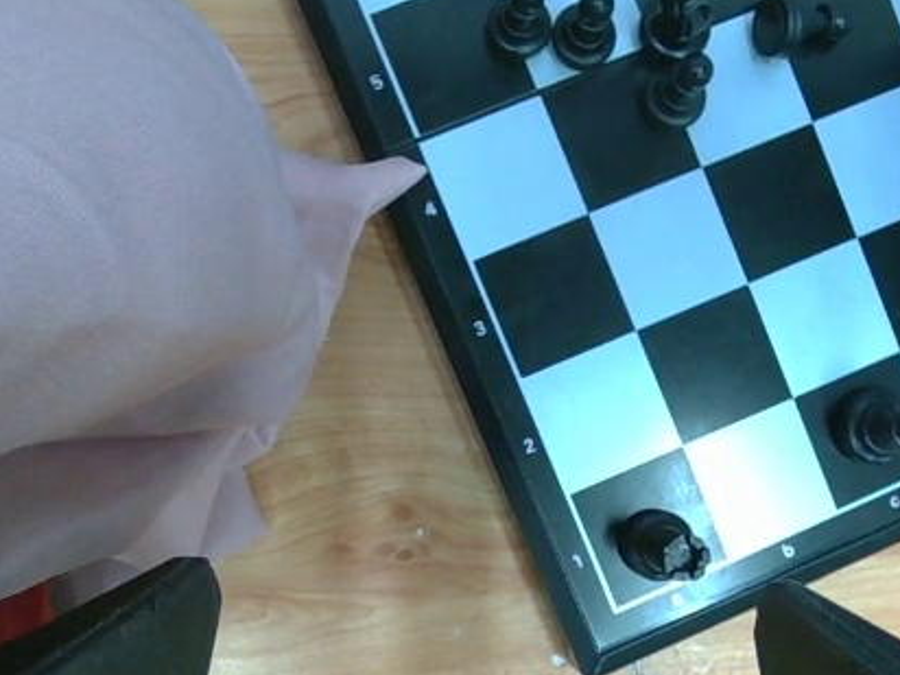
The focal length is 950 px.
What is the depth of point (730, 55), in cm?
23.8
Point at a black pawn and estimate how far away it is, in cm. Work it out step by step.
Location: (582, 29)
Endpoints: (561, 59), (616, 5)
Apparent span = sqrt((616 - 561)**2 + (59 - 5)**2) = 77 px
Real span ~ 1.9 cm
Depth = focal length * real span / apparent span = 950 * 1.9 / 77 = 23.4 cm
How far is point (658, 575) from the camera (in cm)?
23.6
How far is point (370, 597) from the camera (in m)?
0.252
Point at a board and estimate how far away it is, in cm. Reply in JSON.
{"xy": [691, 278], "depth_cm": 24.0}
